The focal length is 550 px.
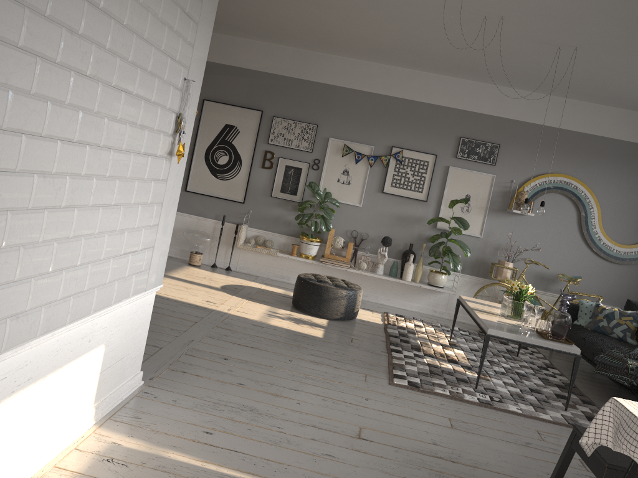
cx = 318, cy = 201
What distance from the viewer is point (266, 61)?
7.17 m

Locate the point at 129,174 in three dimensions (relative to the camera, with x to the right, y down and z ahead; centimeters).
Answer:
(-84, -12, 245)

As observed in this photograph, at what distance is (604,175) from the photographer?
6.79 meters

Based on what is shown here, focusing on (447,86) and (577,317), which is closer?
(577,317)

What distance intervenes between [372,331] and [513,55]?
10.2 feet

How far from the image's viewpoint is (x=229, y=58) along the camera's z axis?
721 cm

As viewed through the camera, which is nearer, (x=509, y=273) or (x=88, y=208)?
(x=88, y=208)

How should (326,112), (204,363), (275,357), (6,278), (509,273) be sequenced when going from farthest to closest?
(326,112) → (509,273) → (275,357) → (204,363) → (6,278)

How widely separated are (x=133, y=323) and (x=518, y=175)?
5.36 meters

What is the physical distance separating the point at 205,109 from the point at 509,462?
553cm

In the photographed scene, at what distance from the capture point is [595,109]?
267 inches

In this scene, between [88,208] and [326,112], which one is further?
[326,112]

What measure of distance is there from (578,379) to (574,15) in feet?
11.1

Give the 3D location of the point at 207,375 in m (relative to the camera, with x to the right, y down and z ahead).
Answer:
(-0.71, 1.11, 3.52)

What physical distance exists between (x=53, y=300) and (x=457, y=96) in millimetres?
5855

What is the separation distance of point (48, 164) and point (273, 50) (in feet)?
18.5

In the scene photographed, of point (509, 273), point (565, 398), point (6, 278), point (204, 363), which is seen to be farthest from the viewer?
point (509, 273)

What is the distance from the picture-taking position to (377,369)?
14.3 feet

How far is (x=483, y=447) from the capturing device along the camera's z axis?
3304mm

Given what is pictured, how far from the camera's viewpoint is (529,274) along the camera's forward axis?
6.89 meters

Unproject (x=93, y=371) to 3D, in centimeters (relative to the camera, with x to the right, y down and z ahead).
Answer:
(-105, 79, 257)

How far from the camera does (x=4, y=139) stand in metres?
1.59

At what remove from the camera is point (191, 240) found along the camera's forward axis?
269 inches
